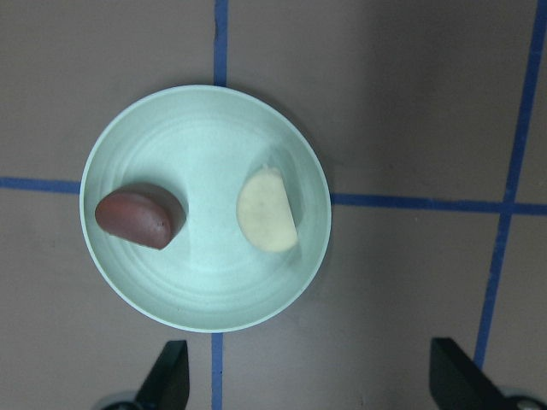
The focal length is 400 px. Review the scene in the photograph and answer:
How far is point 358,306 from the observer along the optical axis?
352mm

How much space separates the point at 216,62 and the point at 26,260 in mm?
242

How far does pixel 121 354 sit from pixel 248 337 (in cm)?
12.1

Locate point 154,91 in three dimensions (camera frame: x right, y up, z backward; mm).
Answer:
(-98, 89, -314)

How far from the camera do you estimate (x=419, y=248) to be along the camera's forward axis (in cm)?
33.8

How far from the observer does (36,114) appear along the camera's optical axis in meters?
0.320

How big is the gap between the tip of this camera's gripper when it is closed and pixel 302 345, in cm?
21.4

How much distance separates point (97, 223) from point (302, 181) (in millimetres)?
169

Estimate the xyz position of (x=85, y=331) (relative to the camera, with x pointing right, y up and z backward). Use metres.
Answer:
(-0.178, -0.118, -0.365)

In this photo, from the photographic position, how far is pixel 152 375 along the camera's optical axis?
0.120 meters

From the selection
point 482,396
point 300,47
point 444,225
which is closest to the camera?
point 482,396

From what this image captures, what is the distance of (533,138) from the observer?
1.031 feet

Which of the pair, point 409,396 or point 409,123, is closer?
point 409,123

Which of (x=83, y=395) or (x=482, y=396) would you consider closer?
(x=482, y=396)

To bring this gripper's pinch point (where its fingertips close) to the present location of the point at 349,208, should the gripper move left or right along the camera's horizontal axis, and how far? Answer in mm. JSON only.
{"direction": "right", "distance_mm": 49}

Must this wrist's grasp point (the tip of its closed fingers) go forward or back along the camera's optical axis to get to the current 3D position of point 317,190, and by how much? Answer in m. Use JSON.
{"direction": "forward", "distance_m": 0.149}

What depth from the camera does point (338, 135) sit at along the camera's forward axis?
1.044ft

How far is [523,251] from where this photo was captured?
0.336 meters

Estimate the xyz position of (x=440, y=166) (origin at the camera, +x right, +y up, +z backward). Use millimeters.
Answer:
(133, 31, -321)

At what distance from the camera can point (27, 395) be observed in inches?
15.08

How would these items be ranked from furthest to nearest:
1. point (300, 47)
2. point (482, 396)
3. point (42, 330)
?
point (42, 330), point (300, 47), point (482, 396)

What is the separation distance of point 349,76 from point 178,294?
0.231m

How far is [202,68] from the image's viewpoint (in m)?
0.309

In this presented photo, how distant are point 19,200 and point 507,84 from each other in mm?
410

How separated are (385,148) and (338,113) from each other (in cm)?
4.8

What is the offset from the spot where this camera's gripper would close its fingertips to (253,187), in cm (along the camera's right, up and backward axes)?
(-2.9, 7.1, -13.1)
